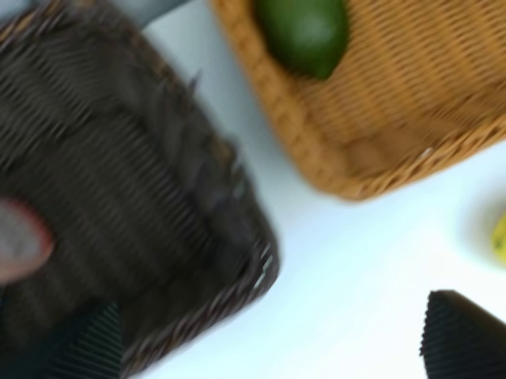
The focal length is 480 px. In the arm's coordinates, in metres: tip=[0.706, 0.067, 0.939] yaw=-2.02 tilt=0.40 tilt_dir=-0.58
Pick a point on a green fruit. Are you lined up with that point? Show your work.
Green fruit: at (304, 27)
Spot straight below the gripper: (244, 231)
Offset right in the picture ≈ 0.039 m
Offset up in the picture ≈ 0.135 m
Picture right, in the arm's axes = (cos(yaw), sin(yaw)) = (cos(-2.02), sin(-2.02)) = (-0.434, -0.901)
Picture up, in the arm's axes = (-sin(yaw), cos(yaw)) = (0.901, -0.434)
Move = offset right * picture right + offset up * picture up = 0.039 * (-0.434, -0.901) + 0.135 * (0.901, -0.434) = (0.105, -0.094) m
Target = tip + move = (0.706, 0.067) + (0.105, -0.094) = (0.811, -0.027) m
Distance to move = sqrt(0.105^2 + (-0.094)^2) = 0.141 m
Lined up (within 0.02 m)? 0.141 >= 0.02, so no
